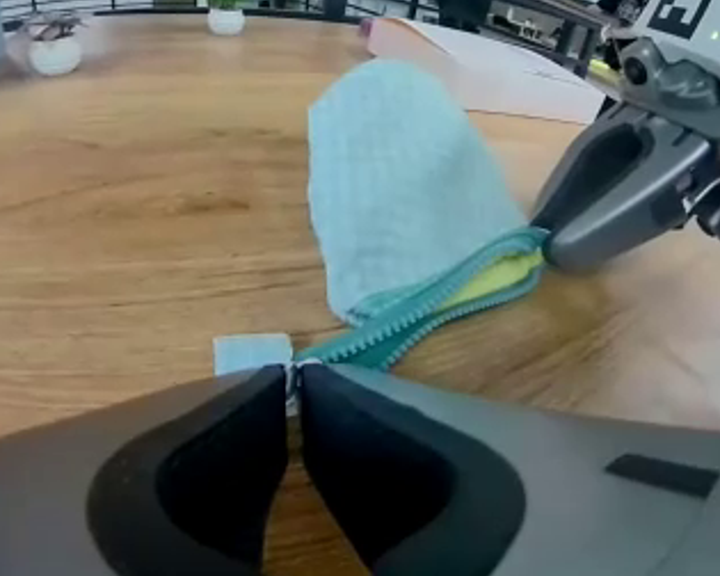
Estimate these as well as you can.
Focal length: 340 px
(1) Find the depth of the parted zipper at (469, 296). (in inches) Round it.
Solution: 7 in
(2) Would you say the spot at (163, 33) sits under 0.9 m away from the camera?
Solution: yes
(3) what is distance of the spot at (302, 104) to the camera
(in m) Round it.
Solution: 0.30 m
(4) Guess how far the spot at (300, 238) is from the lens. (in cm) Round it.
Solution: 18 cm
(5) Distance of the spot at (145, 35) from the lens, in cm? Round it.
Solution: 39 cm
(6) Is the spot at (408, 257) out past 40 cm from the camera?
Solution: no
